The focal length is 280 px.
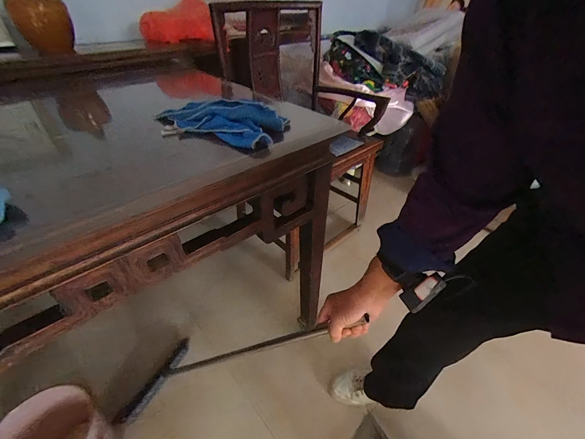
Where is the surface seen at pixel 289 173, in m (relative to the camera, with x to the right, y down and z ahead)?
(-0.007, -0.097, 0.586)

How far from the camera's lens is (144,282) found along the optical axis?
1.548 ft

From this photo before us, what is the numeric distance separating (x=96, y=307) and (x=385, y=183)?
1.788 meters

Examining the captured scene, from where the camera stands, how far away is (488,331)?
57.0 centimetres

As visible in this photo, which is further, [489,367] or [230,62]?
[230,62]

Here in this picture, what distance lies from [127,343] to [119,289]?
2.339 feet

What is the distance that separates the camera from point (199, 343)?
1094mm

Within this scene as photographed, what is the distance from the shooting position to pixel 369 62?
1424 mm

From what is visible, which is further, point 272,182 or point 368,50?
point 368,50

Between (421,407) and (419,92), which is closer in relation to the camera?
(421,407)

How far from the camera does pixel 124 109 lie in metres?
1.150

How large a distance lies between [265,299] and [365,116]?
110.2 cm

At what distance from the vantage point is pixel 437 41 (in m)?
1.733

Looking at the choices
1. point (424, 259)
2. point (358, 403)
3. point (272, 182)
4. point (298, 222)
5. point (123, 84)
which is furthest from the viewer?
point (123, 84)

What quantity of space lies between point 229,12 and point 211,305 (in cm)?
114.5

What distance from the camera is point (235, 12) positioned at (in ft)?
3.390

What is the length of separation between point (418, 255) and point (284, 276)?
0.948 meters

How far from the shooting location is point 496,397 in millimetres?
914

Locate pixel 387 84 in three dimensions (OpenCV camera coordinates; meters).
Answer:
(0.501, -0.706, 1.451)

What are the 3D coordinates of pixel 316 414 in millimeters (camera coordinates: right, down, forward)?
(78, 647, 920)

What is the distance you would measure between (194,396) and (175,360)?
5.37 inches

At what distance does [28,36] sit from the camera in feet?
3.174

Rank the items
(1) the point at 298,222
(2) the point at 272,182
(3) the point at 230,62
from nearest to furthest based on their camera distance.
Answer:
(2) the point at 272,182, (1) the point at 298,222, (3) the point at 230,62
